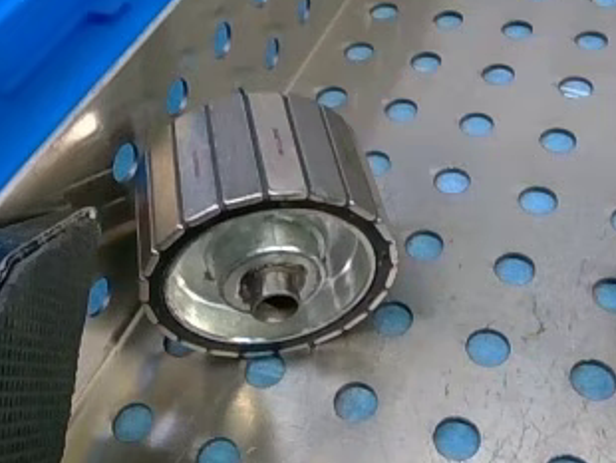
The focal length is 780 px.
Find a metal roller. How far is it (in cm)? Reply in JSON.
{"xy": [263, 235], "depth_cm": 10.2}
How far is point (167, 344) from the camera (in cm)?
12.5
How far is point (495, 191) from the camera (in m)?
0.136
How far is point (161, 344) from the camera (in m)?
0.125
